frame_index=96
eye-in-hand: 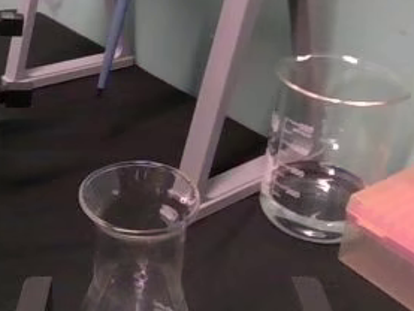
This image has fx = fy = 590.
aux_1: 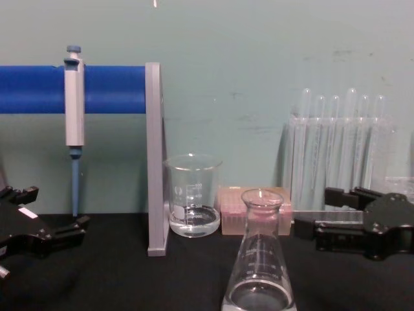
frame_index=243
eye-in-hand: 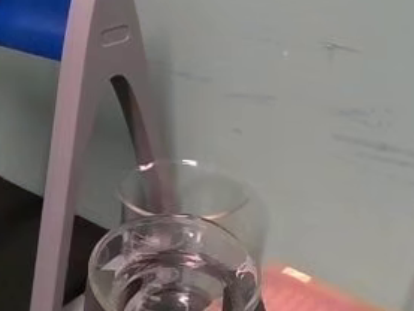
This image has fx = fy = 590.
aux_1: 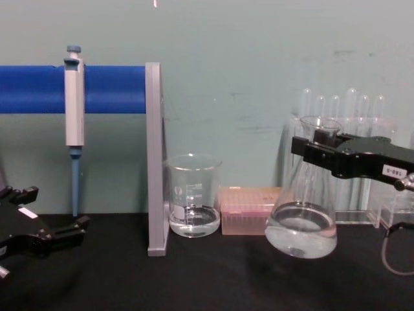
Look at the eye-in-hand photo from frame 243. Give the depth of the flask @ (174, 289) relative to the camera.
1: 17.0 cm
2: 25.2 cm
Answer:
1
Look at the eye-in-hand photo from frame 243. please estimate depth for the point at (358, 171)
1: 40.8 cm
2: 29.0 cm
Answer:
1
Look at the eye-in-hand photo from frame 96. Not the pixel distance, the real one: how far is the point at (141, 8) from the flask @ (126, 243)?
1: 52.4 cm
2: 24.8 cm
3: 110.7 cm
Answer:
1
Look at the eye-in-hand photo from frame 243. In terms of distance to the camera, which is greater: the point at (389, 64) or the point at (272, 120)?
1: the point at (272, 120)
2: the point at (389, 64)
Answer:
1
